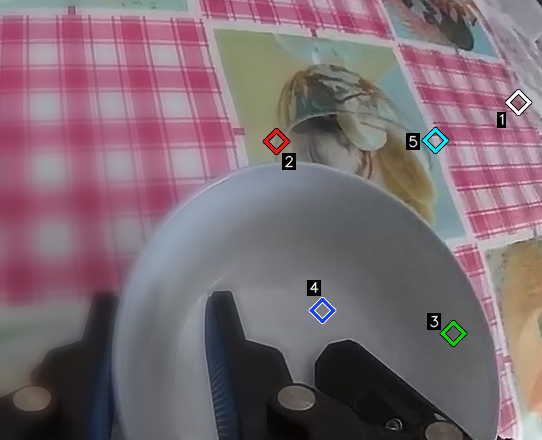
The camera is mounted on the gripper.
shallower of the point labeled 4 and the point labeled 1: point labeled 4
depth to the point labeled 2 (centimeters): 20
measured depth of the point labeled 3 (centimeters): 15
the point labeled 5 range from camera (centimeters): 25
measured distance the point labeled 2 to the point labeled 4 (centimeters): 8
